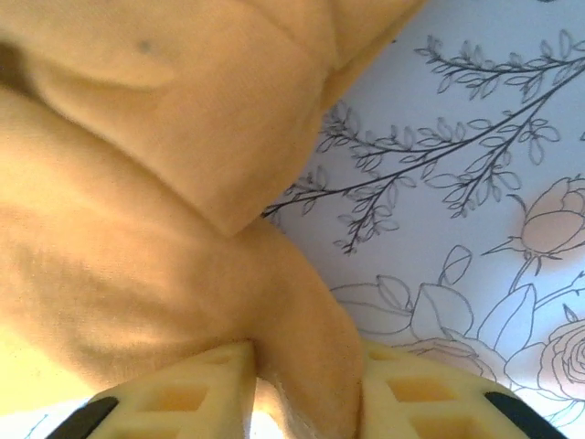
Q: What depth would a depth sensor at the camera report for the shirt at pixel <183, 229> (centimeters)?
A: 8.2
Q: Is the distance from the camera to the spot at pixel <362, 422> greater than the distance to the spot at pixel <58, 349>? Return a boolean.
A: false
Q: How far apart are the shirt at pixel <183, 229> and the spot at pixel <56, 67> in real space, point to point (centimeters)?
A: 4.4
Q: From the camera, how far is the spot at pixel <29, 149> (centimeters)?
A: 7.9
